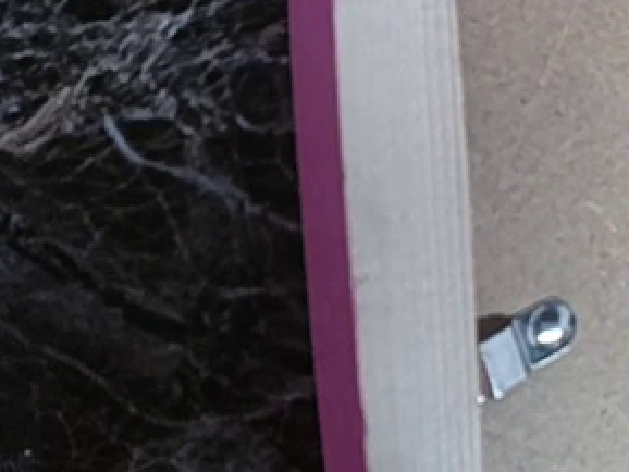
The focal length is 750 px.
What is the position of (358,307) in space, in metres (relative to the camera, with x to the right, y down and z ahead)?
(0.005, 0.008, 0.079)

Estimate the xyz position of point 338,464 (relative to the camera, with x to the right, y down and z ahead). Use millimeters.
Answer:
(3, 28, 89)

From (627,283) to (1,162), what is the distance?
8.3cm

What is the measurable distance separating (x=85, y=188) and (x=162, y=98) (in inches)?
0.55

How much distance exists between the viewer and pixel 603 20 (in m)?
0.093

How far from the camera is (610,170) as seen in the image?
3.75 inches

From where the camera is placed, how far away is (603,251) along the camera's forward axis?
0.315ft

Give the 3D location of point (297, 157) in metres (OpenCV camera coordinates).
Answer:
(-0.002, -0.010, 0.091)

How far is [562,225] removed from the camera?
9.4cm

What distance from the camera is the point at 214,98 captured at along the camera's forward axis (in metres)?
0.090

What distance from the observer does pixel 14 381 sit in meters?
0.087

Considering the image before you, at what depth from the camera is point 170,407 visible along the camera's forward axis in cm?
9.2

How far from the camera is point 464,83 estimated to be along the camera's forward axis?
0.089 meters

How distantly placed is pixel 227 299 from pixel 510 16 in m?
0.050

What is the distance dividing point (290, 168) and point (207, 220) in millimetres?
12

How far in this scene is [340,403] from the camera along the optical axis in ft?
0.282
